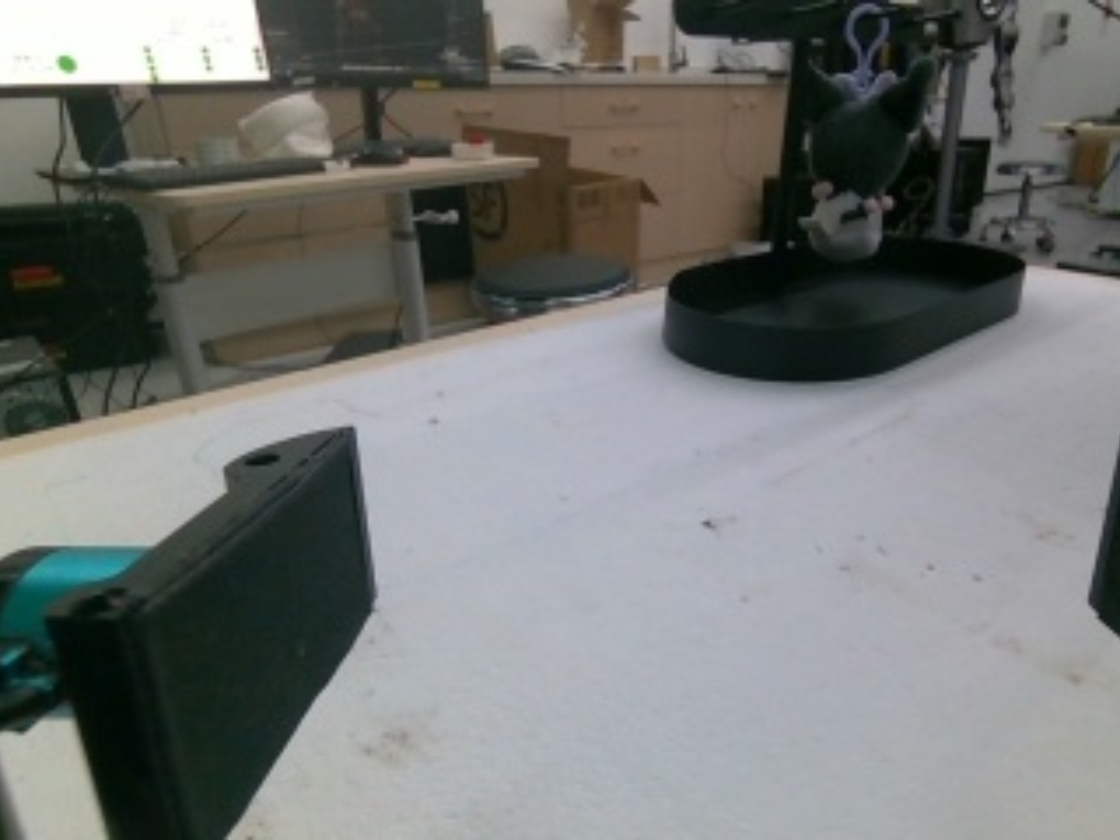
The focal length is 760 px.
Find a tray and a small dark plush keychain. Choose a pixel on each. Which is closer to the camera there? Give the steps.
Tray: at (820, 334), depth ≈ 38.8 cm
Small dark plush keychain: at (862, 106), depth ≈ 48.5 cm
Compare the depths: 38.8 < 48.5
Closer to the camera: tray
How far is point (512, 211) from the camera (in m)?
2.402
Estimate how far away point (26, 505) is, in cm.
28.8
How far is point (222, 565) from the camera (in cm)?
6.2
